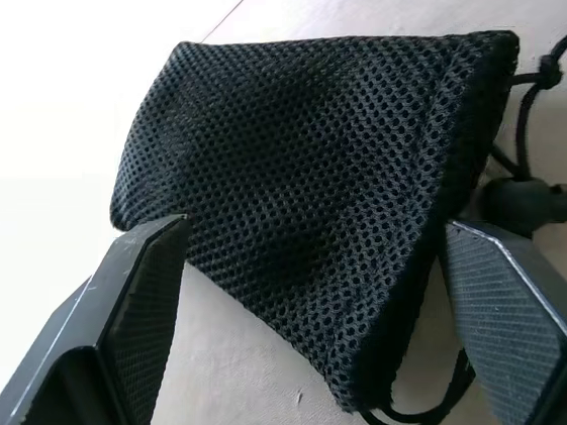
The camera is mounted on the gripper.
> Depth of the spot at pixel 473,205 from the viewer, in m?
0.111 meters
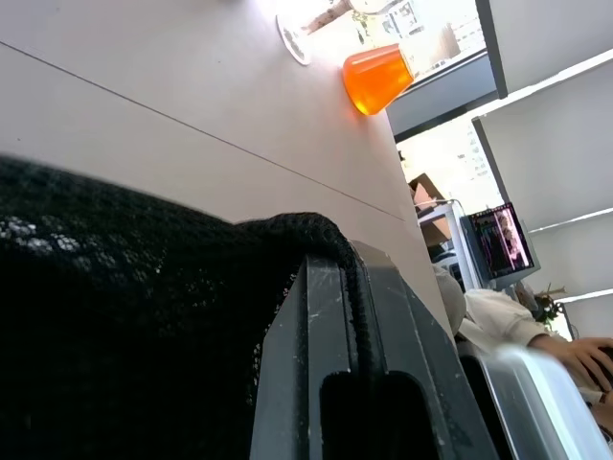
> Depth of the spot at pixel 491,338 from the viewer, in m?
0.960 meters
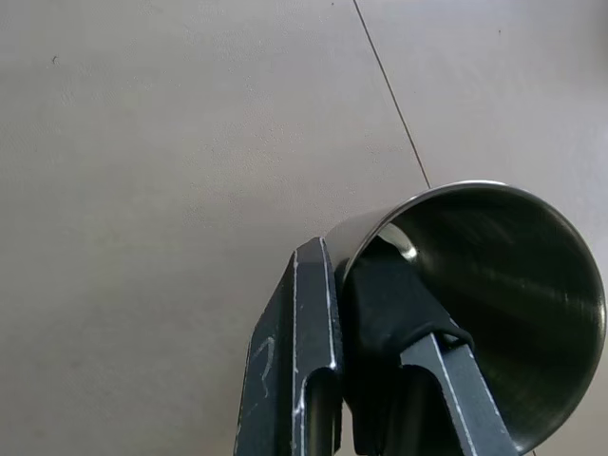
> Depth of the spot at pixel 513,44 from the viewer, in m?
0.206 meters
